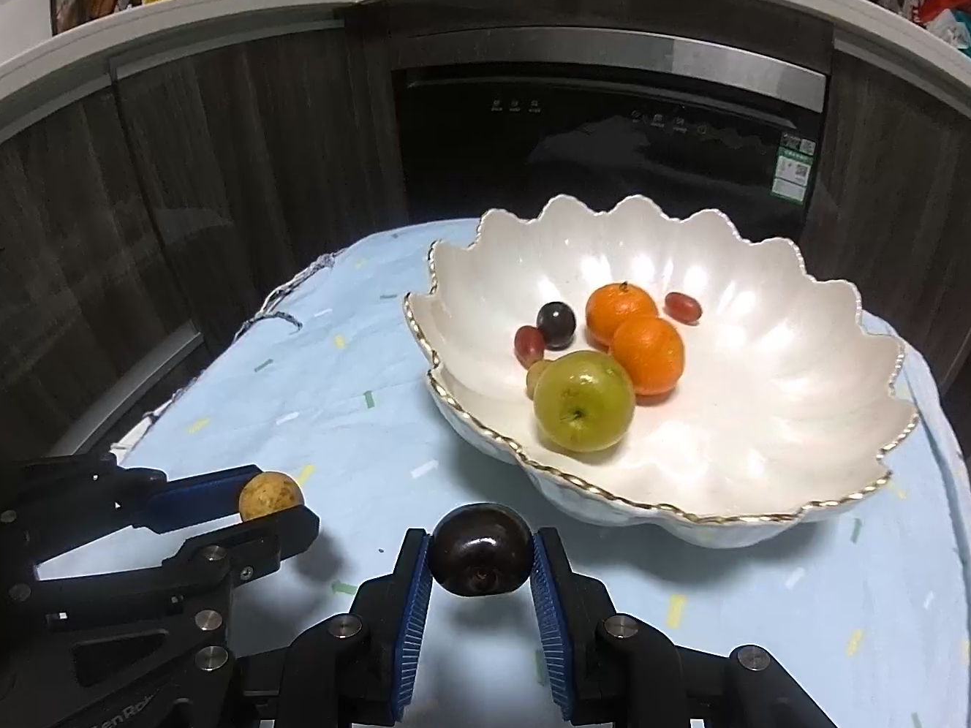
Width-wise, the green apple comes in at 4.6 cm.
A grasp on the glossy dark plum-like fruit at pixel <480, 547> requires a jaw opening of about 2.6 cm.
